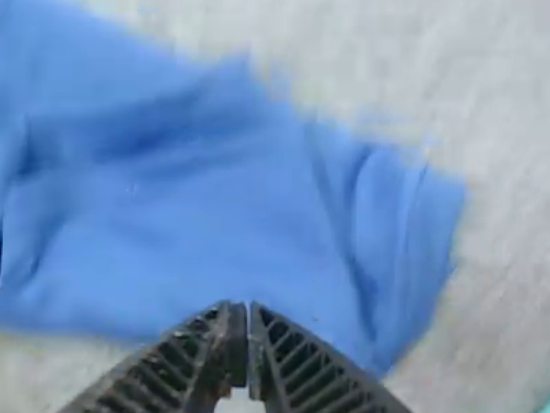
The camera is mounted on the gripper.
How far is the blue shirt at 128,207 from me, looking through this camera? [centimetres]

23.6 centimeters

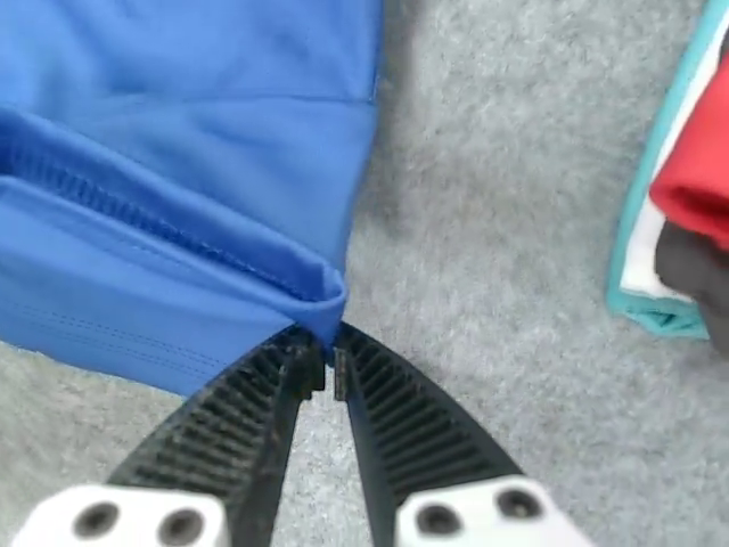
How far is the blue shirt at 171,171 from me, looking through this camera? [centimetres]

16.0 centimeters

